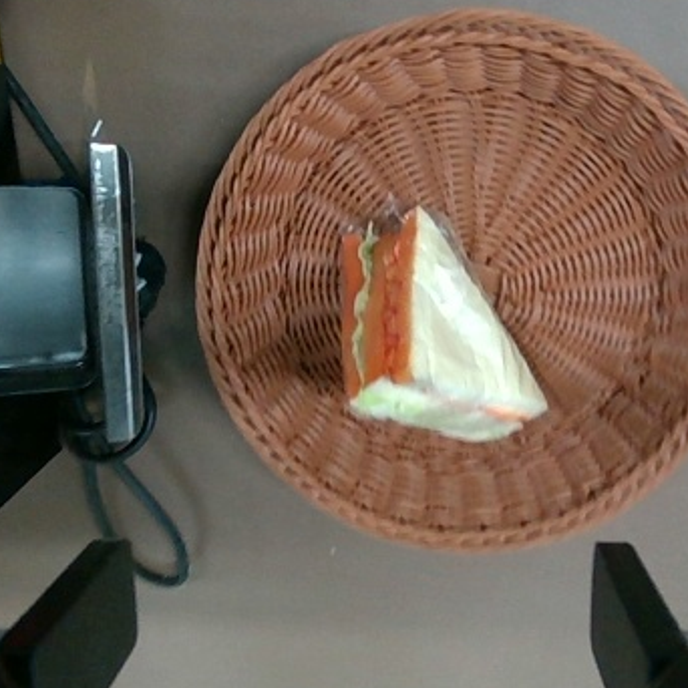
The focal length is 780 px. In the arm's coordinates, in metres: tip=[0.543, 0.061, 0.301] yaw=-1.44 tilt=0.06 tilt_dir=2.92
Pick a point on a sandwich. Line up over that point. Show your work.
Sandwich: at (433, 336)
Going straight down, the gripper lands at: (407, 323)
Error right in the picture: about 0.012 m
Error up in the picture: about -0.008 m
Picture right, in the arm's axes = (cos(yaw), sin(yaw)) = (cos(-1.44), sin(-1.44)) = (0.130, -0.991)
Picture up, in the arm's axes = (-sin(yaw), cos(yaw)) = (0.991, 0.130)
Move = error right * picture right + error up * picture up = 0.012 * (0.130, -0.991) + (-0.008) * (0.991, 0.130) = (-0.006, -0.013) m
Target = tip + move = (0.543, 0.061) + (-0.006, -0.013) = (0.537, 0.048) m
Length of the move = sqrt((-0.006)^2 + (-0.013)^2) = 0.014 m
Already lined up (within 0.02 m)? 0.014 < 0.02, so yes
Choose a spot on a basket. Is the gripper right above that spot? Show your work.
Basket: at (624, 212)
Going straight down, the gripper lands at: (407, 323)
Error right in the picture: about 0.118 m
Error up in the picture: about 0.039 m
Picture right, in the arm's axes = (cos(yaw), sin(yaw)) = (cos(-1.44), sin(-1.44)) = (0.130, -0.991)
Picture up, in the arm's axes = (-sin(yaw), cos(yaw)) = (0.991, 0.130)
Move = error right * picture right + error up * picture up = 0.118 * (0.130, -0.991) + 0.039 * (0.991, 0.130) = (0.054, -0.112) m
Target = tip + move = (0.543, 0.061) + (0.054, -0.112) = (0.597, -0.051) m
Length of the move = sqrt(0.054^2 + (-0.112)^2) = 0.124 m
Lined up (within 0.02 m)? 0.124 >= 0.02, so no
